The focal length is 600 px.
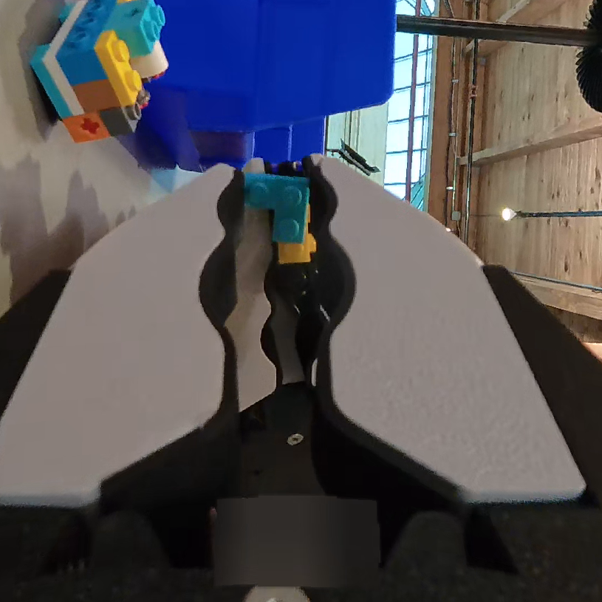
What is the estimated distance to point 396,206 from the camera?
0.358ft

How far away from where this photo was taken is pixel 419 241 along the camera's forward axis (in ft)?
0.331

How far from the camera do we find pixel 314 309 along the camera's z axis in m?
0.184

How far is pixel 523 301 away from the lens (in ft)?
0.296

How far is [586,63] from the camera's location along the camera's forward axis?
68.76 inches

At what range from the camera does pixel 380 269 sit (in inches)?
3.74

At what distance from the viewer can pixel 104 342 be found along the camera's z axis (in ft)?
0.270

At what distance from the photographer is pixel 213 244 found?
99 millimetres
